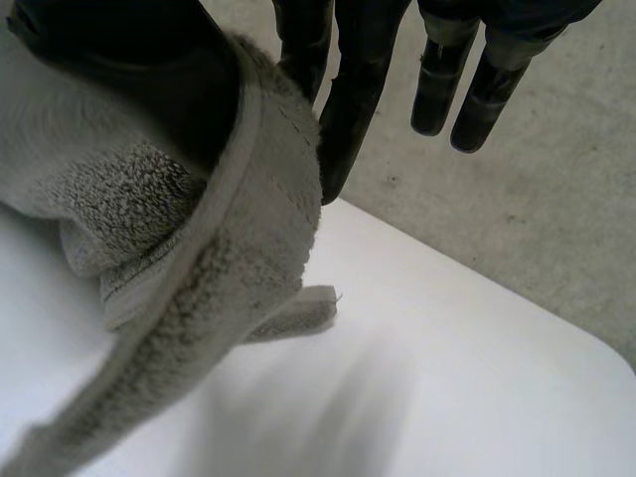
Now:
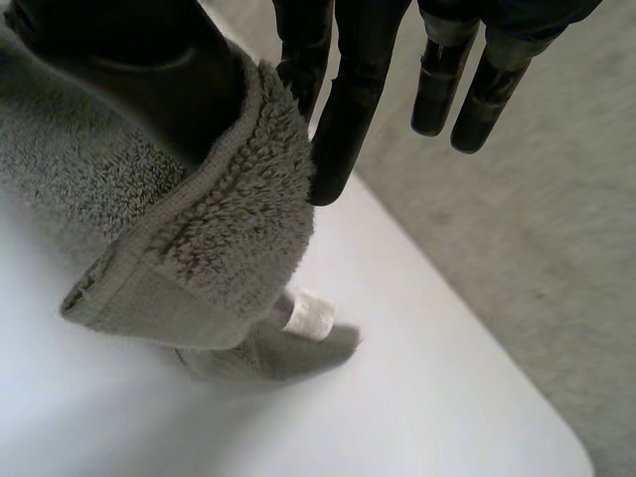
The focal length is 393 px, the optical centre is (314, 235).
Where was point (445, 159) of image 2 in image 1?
[373, 125]
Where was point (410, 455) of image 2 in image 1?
[452, 406]
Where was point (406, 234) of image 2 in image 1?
[365, 210]
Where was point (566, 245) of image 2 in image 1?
[515, 160]
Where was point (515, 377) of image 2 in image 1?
[520, 304]
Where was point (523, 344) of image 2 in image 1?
[514, 271]
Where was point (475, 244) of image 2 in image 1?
[432, 194]
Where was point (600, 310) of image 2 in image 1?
[569, 208]
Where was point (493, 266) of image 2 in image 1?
[457, 208]
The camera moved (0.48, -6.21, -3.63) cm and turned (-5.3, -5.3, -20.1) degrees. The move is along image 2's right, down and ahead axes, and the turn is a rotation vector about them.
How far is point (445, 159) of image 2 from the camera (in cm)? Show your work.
Same point in image 1: (373, 125)
Lens distortion: small
With the camera's turn undone = (373, 125) rotated by (5.3, 5.3, 20.1) degrees = (455, 118)
Disparity in y = 118 - 159 = -41 px
Pixels from centre = 118 - 235 = -117 px
Depth = (focal length * move down - pixels from centre * move ahead) / disparity = (393 * (-6.21) - (-117) * (-3.63)) / (-41) = (-2440.53 - 424.71) / (-41) = -2865.24 / (-41) = 69.9 cm
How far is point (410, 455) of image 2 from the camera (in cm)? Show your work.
Same point in image 1: (452, 406)
Lens distortion: small
With the camera's turn undone = (452, 406) rotated by (5.3, 5.3, 20.1) degrees = (426, 411)
Disparity in y = 411 - 455 = -44 px
Pixels from centre = 411 - 235 = 176 px
Depth = (focal length * move down - pixels from centre * move ahead) / disparity = (393 * (-6.21) - 176 * (-3.63)) / (-44) = (-2440.53 - (-638.88)) / (-44) = -1801.65 / (-44) = 40.9 cm
